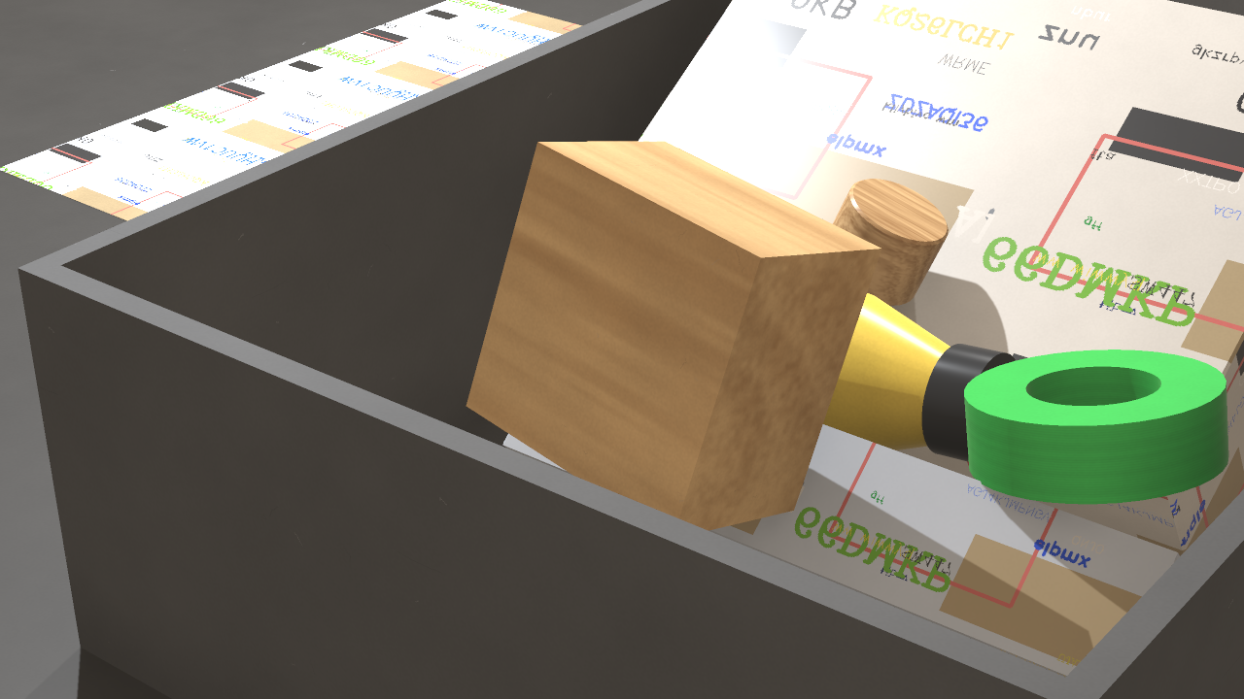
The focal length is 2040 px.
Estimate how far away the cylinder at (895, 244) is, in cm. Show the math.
Physical span: about 3.1 cm
Endpoints: (838, 213), (931, 264)
Apparent span = sqrt((931 - 838)^2 + (264 - 213)^2) = 106 px
Depth = focal length * physical span / apparent span = 2040 * 3.1 / 106 = 59.7 cm
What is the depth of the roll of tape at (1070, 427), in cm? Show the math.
Physical span: about 6.0 cm
Endpoints: (967, 431), (1226, 422)
Apparent span = sqrt((1226 - 967)^2 + (431 - 422)^2) = 259 px
Depth = focal length * physical span / apparent span = 2040 * 6.0 / 259 = 47.3 cm
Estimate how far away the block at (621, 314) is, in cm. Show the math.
Physical span: about 8.6 cm
Endpoints: (501, 274), (835, 385)
Apparent span = sqrt((835 - 501)^2 + (385 - 274)^2) = 352 px
Depth = focal length * physical span / apparent span = 2040 * 8.6 / 352 = 49.8 cm
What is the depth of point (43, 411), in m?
0.544
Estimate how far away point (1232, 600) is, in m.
0.416
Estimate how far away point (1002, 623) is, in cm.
47.4
